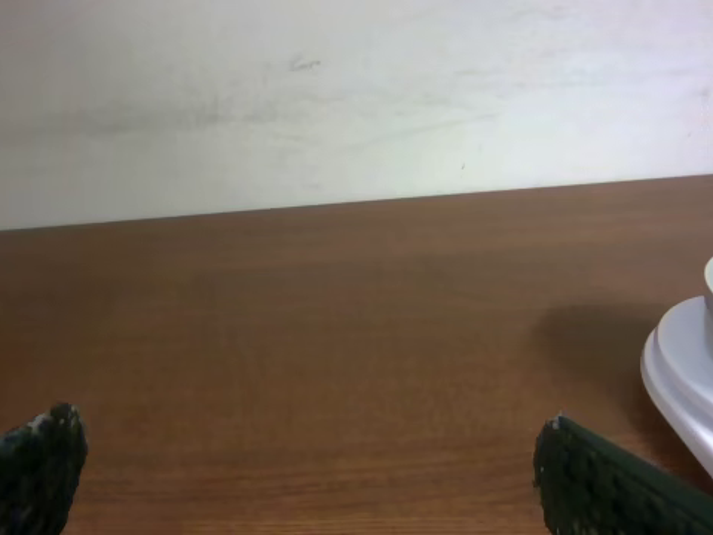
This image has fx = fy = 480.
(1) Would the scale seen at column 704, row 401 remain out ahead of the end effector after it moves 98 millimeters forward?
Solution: yes
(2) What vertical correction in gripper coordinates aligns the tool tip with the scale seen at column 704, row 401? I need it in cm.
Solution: down 10.6 centimeters
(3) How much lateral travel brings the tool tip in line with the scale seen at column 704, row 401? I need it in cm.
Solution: right 20.8 centimeters
